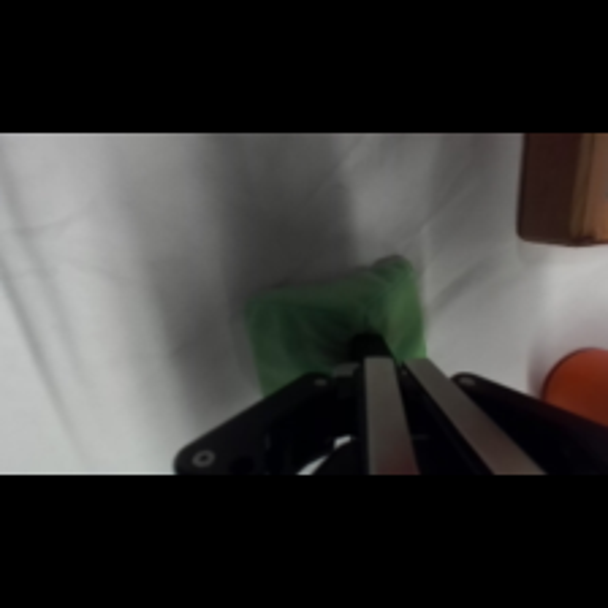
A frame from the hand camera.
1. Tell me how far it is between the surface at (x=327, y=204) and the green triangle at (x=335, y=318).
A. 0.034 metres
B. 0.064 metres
B
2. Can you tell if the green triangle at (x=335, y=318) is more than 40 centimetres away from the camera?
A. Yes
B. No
B
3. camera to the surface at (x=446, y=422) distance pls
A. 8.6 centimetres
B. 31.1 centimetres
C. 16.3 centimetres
A
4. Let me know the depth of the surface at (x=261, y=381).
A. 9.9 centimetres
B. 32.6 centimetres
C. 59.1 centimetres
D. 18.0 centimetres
D
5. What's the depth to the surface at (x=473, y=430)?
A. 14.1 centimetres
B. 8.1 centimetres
B
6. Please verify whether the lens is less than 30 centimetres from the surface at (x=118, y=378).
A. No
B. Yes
B
